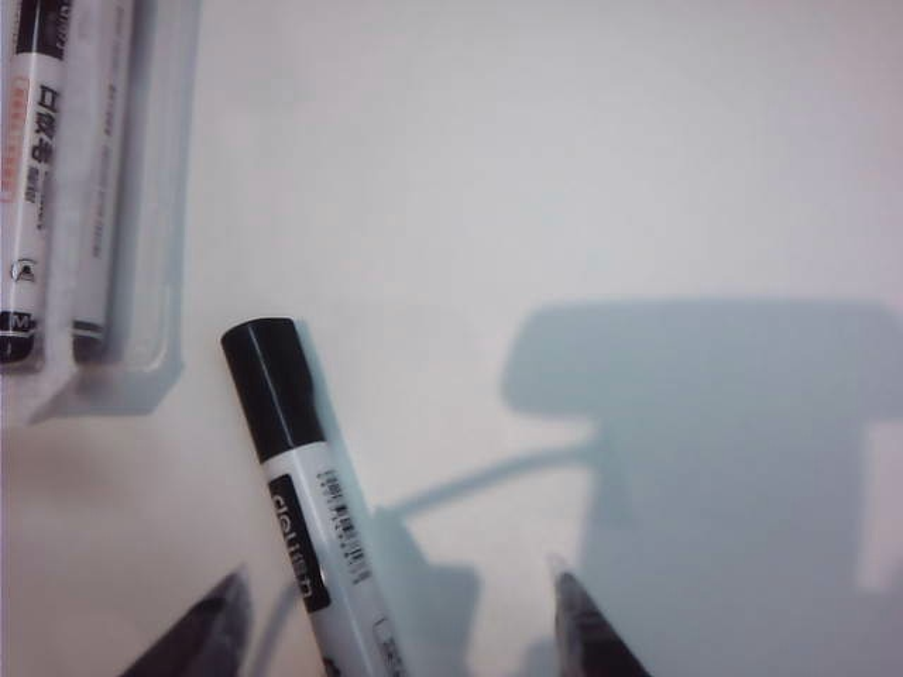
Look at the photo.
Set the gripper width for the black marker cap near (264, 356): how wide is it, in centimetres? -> Just about 1.6 centimetres.
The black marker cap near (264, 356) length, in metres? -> It's about 0.030 metres long.
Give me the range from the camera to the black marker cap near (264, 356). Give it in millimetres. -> That's 141 millimetres.
